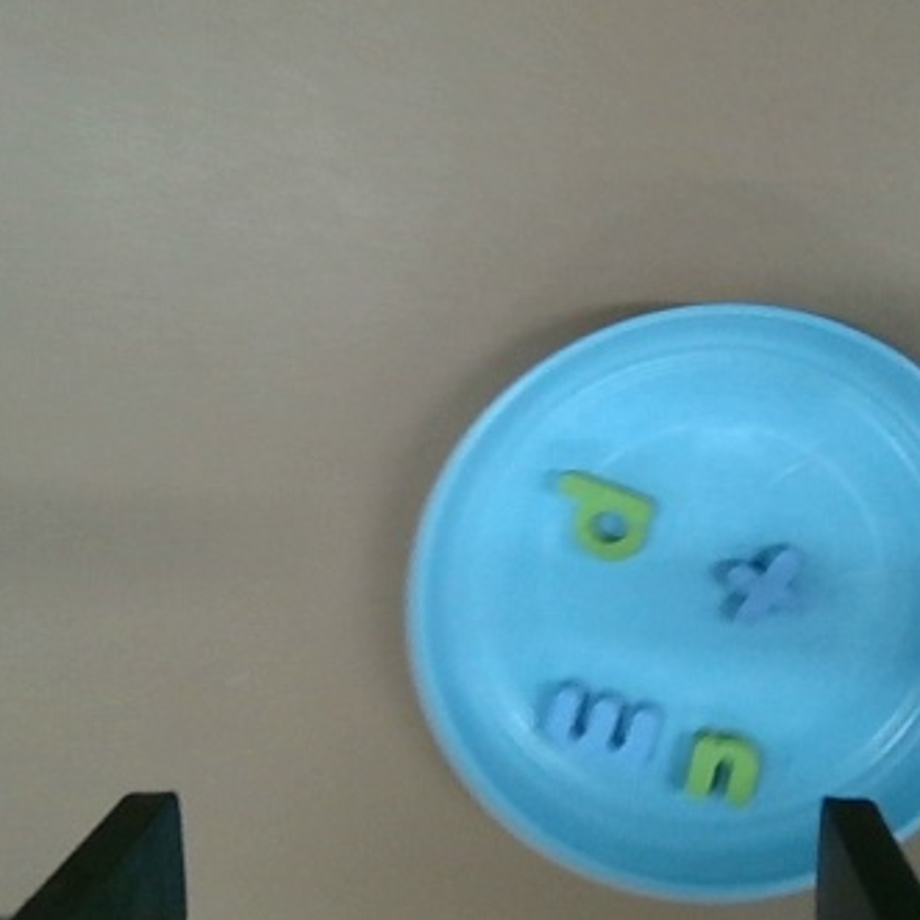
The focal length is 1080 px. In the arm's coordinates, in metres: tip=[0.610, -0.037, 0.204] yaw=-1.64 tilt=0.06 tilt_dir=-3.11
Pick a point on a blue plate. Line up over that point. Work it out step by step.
Blue plate: pixel (721, 585)
Spot straight below the gripper: (534, 549)
Offset right in the image: about 0.064 m
Offset up in the image: about -0.015 m
Image right, in the arm's axes = (cos(yaw), sin(yaw)) = (cos(-1.64), sin(-1.64)) = (-0.069, -0.998)
Image up, in the arm's axes = (-sin(yaw), cos(yaw)) = (0.998, -0.069)
Move = offset right * image right + offset up * image up = 0.064 * (-0.069, -0.998) + (-0.015) * (0.998, -0.069) = (-0.019, -0.063) m
Goal = tip + move = (0.610, -0.037) + (-0.019, -0.063) = (0.591, -0.100) m
Length of the move = sqrt((-0.019)^2 + (-0.063)^2) = 0.066 m
Lined up before the move (within 0.02 m)? 0.066 >= 0.02, so no
